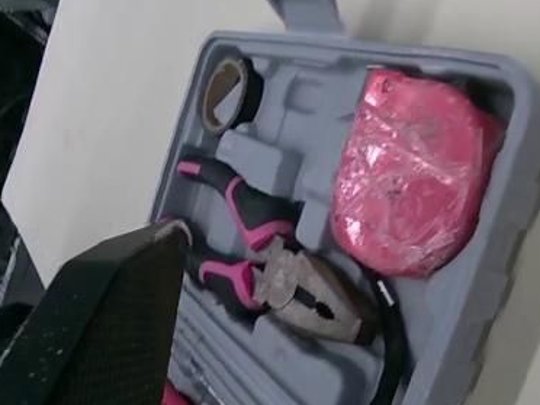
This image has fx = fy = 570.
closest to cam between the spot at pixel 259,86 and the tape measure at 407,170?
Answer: tape measure at 407,170
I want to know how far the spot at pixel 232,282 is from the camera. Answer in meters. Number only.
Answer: 0.228
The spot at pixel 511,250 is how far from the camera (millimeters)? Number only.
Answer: 143
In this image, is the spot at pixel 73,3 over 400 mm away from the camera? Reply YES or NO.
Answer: YES
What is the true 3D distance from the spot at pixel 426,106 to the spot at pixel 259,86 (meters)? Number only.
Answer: 0.111
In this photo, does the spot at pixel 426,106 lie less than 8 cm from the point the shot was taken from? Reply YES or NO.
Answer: NO
